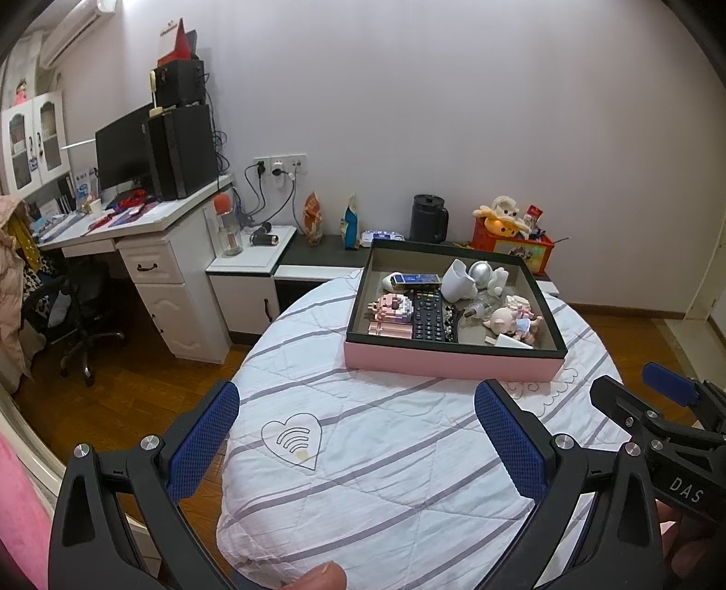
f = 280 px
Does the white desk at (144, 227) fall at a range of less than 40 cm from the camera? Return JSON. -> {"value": false}
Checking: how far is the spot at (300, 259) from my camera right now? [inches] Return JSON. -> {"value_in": 44.7}
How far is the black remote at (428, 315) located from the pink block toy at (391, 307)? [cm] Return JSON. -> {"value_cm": 5.3}
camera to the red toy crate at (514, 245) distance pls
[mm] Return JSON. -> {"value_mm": 1028}
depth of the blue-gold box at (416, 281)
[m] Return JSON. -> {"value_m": 0.428}
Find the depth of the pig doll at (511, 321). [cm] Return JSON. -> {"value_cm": 35.5}
